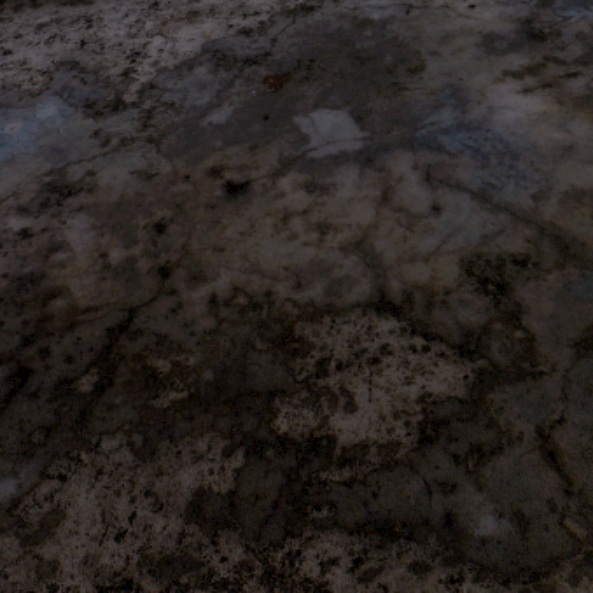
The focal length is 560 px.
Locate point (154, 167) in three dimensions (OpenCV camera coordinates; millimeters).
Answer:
(-700, -614, 3018)

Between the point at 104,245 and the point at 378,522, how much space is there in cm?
178

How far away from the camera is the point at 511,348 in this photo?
2044 millimetres

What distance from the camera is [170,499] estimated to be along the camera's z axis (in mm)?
1837

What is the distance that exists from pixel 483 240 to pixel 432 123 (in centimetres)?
83

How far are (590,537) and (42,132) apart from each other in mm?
3287

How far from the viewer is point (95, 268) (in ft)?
8.55

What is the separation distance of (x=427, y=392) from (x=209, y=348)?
2.85 feet

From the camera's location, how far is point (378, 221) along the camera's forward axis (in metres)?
2.57

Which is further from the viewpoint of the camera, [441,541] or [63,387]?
[63,387]

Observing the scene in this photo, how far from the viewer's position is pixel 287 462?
1.87 m

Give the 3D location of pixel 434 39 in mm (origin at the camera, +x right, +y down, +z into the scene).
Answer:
(793, -1407, 3442)

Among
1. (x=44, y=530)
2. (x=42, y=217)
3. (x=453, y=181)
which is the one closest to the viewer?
(x=44, y=530)

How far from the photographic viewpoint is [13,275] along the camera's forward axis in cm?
265

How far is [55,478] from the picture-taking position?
6.39 ft

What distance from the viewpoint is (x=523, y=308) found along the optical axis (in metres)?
2.16

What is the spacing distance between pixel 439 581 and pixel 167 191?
7.10 feet

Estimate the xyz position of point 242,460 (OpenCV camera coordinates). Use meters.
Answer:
(-0.19, 0.58, 1.89)

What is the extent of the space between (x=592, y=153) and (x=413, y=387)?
4.97 ft

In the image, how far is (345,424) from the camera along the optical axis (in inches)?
76.2

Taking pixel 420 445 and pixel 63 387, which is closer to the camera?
pixel 420 445

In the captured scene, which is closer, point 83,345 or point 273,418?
point 273,418

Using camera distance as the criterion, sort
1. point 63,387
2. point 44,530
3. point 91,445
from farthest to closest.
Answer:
point 63,387 > point 91,445 > point 44,530
